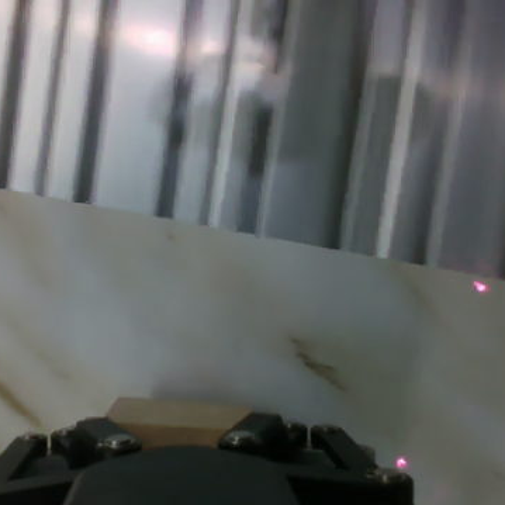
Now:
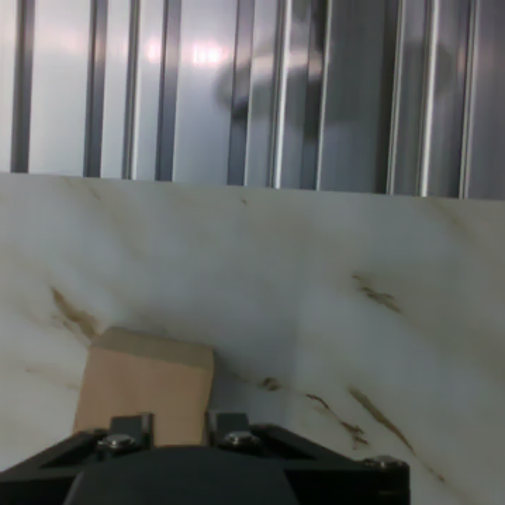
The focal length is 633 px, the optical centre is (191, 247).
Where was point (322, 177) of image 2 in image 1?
[267, 221]
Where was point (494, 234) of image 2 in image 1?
[458, 311]
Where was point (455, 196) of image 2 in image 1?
[420, 262]
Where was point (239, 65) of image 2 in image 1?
[184, 76]
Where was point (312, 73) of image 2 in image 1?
[265, 101]
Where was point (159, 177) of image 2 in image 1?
[80, 198]
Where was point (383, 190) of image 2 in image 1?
[335, 245]
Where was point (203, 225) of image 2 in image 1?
[120, 260]
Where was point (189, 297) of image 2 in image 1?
[95, 340]
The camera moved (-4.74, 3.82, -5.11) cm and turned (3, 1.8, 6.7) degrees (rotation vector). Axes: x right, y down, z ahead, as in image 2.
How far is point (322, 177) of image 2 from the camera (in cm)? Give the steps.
In image 1: (267, 221)
Lens distortion: small
With the camera's turn undone = (267, 221) rotated by (-3, -1.8, -6.7) degrees = (245, 247)
Parallax in x = 245 - 322 = -77 px
Pixels from centre = 245 - 191 = 54 px
Depth = (focal length * move right - pixels from centre * move ahead) / parallax = (633 * (-4.74) - 54 * (-5.11)) / (-77) = (-3000.42 - (-275.94)) / (-77) = -2724.48 / (-77) = 35.4 cm
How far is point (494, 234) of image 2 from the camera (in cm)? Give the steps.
In image 1: (458, 311)
Lens distortion: small
With the camera's turn undone = (458, 311) rotated by (-3, -1.8, -6.7) degrees = (444, 313)
Parallax in y = 313 - 234 = 79 px
Pixels from centre = 313 - 247 = 66 px
Depth = (focal length * move down - pixels from centre * move ahead) / parallax = (633 * 3.82 - 66 * (-5.11)) / 79 = (2418.06 - (-337.26)) / 79 = 2755.32 / 79 = 34.9 cm
